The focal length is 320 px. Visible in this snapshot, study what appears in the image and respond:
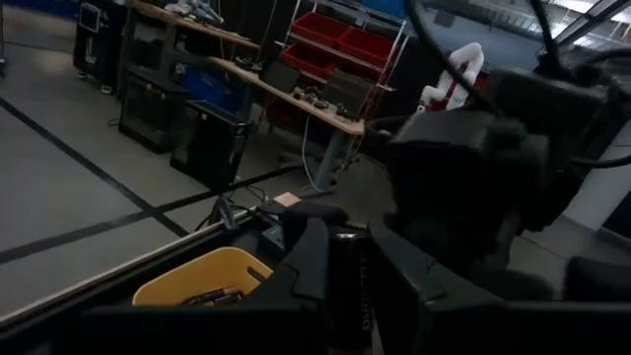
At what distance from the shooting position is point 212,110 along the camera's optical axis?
2.332 meters

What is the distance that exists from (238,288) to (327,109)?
243.6cm

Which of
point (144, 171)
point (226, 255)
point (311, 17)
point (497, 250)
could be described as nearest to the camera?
point (497, 250)

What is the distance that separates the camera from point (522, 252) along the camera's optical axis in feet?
10.664

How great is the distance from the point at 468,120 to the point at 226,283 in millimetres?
360

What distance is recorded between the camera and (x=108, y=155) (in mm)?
2303

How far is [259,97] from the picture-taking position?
3538 millimetres

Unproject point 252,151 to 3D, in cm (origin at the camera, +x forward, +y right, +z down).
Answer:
(326.0, -65.9, -29.5)

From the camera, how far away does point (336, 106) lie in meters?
2.774

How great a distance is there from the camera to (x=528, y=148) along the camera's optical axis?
0.439ft

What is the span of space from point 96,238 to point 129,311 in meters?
1.899

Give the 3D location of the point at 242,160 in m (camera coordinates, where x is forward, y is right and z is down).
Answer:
(2.973, -0.702, -0.187)

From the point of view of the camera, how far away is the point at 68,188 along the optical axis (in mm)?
1824

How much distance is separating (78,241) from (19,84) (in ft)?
7.311

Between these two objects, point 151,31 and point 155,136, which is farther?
point 151,31

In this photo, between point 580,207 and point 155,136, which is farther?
point 580,207

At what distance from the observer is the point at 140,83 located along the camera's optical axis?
2524 millimetres
